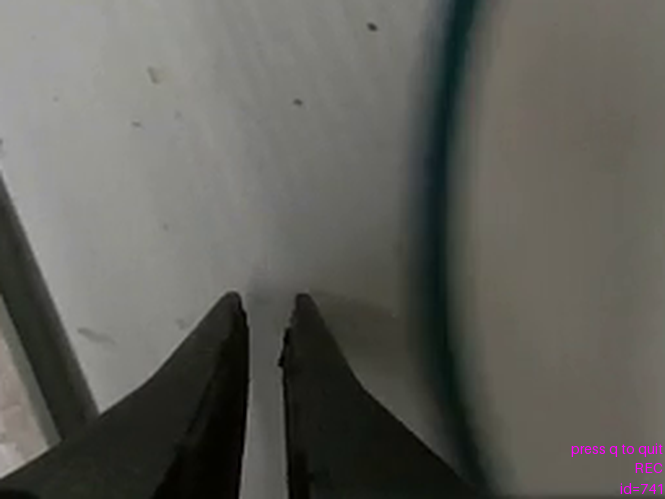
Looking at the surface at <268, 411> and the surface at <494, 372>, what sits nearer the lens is the surface at <268, 411>.
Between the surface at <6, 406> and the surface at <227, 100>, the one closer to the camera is the surface at <227, 100>.
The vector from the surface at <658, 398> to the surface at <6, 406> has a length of 10.9 cm.
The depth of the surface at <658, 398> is 13.0 cm.
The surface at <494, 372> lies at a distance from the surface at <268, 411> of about 4.8 cm.
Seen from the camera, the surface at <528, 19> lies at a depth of 12.3 cm.
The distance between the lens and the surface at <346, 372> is 11.1 cm.
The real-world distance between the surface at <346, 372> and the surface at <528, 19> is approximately 4.8 cm.
